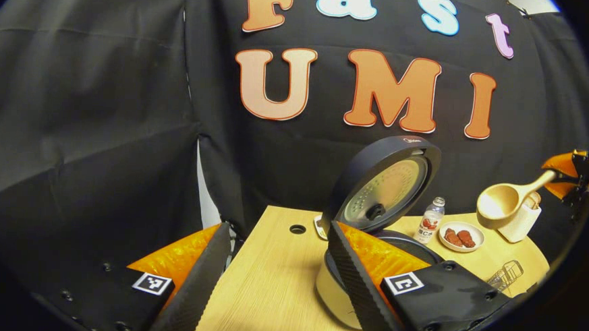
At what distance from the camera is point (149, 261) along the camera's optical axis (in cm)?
8.5

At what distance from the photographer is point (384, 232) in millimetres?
454

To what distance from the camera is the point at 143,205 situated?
0.605m

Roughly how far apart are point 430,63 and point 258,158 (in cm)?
85.3

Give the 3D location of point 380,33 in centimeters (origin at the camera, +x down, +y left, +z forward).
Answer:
(-53.6, -33.6, 61.0)

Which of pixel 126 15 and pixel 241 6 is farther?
pixel 241 6

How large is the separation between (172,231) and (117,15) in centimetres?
96.4

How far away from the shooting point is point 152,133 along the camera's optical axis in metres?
0.646

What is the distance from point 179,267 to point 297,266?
52.7cm

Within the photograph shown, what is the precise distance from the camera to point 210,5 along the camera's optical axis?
0.677 meters

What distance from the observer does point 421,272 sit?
0.243 feet

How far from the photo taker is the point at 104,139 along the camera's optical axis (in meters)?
0.438

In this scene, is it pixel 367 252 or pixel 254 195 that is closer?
pixel 367 252

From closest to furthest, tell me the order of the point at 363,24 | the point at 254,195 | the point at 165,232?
the point at 363,24 < the point at 165,232 < the point at 254,195

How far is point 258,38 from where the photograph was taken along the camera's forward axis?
705mm

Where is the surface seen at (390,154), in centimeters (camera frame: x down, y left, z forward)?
(-1.4, -13.9, 28.8)

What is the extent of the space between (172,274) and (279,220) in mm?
723

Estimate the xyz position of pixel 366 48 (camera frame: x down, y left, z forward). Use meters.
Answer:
(-0.468, -0.274, 0.646)

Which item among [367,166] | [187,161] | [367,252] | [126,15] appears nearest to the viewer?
[367,252]

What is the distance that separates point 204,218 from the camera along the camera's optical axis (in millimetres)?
1067

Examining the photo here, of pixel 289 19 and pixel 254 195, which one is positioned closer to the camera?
pixel 289 19

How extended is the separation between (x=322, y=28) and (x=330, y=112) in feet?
1.215

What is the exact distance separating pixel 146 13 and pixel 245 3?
16.83 inches
